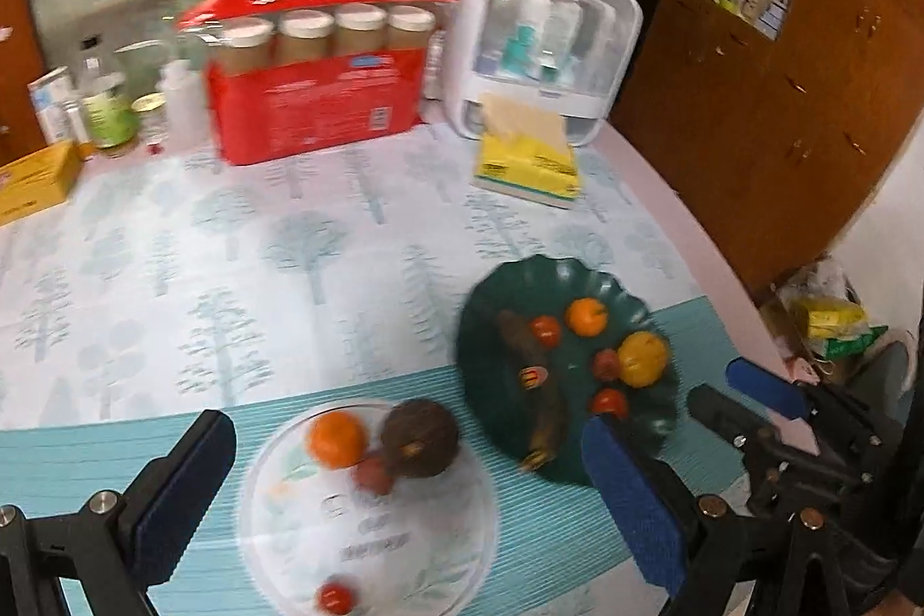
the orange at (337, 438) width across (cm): 4
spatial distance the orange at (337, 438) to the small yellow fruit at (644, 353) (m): 0.28
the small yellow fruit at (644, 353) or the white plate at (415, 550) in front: white plate
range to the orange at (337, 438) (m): 0.28
